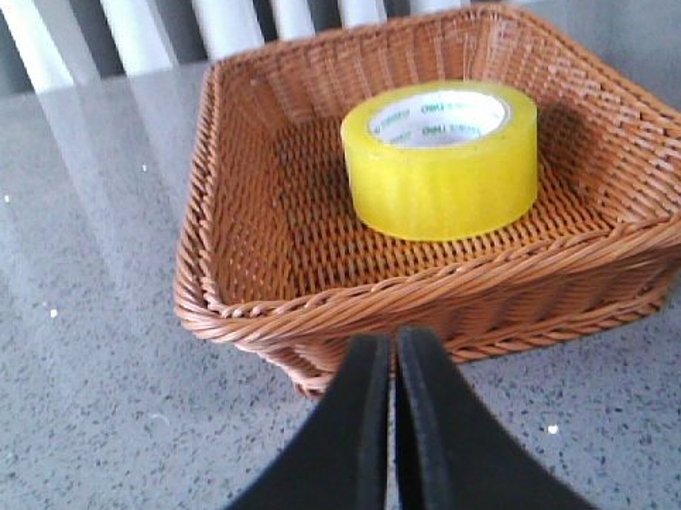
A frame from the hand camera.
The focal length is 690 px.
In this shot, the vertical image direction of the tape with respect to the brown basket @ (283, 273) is up.
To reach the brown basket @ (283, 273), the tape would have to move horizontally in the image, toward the left.
